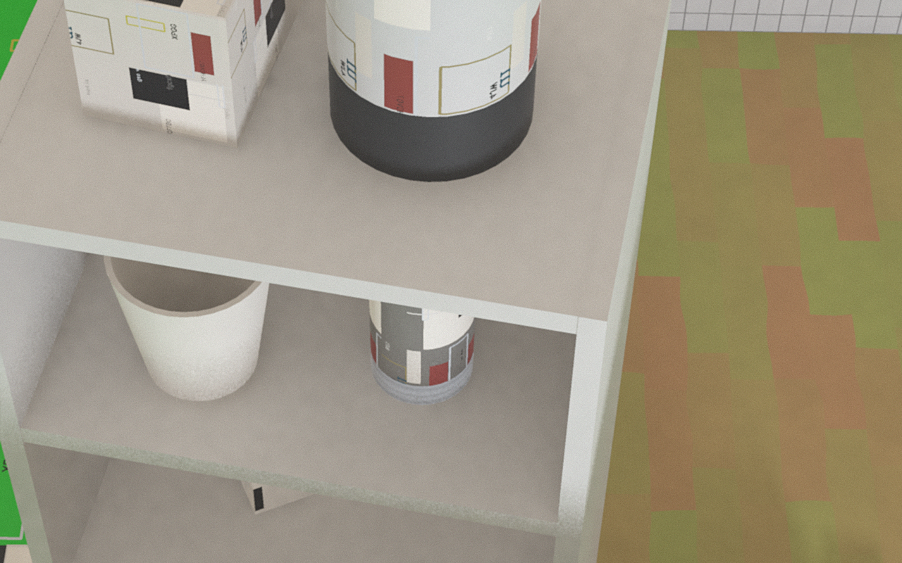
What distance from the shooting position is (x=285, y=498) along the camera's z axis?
1.149 m

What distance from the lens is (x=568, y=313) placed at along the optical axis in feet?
2.791

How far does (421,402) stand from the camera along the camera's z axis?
39.68 inches

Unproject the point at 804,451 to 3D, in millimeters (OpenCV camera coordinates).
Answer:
(260, 125, 1567)

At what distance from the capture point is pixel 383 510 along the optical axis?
3.782 feet

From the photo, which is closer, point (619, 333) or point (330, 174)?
point (330, 174)

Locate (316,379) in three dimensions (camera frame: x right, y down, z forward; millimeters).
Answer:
(-64, 47, 1018)

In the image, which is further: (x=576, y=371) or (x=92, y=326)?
(x=92, y=326)

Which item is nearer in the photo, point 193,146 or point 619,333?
point 193,146

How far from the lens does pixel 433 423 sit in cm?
100.3

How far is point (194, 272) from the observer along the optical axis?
3.344ft

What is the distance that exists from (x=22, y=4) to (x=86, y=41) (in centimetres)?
218.3

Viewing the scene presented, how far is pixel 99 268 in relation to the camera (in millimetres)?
1058

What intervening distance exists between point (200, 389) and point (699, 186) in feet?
2.645

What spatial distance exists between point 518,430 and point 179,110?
0.230 metres

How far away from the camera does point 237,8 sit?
0.857 m

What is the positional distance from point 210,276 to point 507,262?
0.207 meters

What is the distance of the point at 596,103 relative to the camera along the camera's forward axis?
923mm

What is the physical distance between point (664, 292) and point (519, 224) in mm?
792

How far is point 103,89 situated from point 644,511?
73.9cm

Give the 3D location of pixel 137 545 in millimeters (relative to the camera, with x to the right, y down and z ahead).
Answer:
(-167, 141, 1136)
